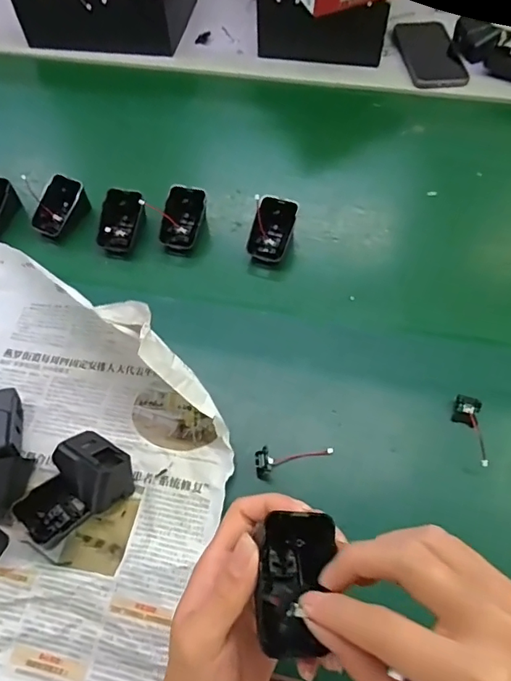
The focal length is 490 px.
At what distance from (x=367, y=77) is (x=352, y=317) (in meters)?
0.412

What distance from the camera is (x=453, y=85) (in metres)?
0.684

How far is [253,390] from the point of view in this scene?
46.7cm

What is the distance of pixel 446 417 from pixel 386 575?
0.247m

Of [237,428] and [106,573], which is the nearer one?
[106,573]

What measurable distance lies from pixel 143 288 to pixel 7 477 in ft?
0.748

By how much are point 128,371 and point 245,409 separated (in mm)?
117

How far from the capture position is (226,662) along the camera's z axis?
25.9cm

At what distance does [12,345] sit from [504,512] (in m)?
0.480

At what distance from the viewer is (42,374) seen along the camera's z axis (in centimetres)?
47.1

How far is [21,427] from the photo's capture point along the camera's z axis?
0.431 metres

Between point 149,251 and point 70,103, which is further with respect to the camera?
point 70,103

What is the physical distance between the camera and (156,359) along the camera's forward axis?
37.4cm

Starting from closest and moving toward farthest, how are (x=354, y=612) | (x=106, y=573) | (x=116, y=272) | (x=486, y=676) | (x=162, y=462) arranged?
(x=486, y=676)
(x=354, y=612)
(x=106, y=573)
(x=162, y=462)
(x=116, y=272)

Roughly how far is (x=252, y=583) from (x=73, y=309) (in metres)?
0.343

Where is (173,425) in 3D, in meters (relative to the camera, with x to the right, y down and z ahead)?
(-0.074, 0.077, 0.440)

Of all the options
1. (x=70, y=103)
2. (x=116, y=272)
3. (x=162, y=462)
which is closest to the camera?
(x=162, y=462)

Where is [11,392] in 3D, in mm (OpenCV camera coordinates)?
(-217, 46, 434)

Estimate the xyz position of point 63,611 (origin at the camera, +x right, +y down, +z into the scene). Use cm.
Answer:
(-14.6, 20.6, 37.2)

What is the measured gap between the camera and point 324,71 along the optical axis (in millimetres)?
710

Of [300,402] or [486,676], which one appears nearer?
[486,676]

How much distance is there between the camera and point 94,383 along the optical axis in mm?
465

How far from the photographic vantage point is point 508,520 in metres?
0.411
